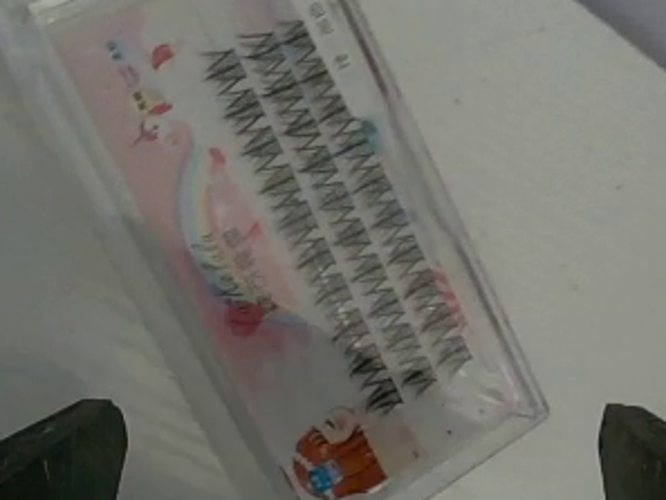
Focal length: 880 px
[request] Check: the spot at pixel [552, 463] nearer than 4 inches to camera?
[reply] No.
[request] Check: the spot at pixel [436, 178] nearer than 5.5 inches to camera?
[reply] No.
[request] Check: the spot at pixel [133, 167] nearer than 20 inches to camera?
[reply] Yes.
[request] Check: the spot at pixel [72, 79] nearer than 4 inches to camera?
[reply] No.
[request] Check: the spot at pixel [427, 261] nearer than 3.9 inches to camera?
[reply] No.
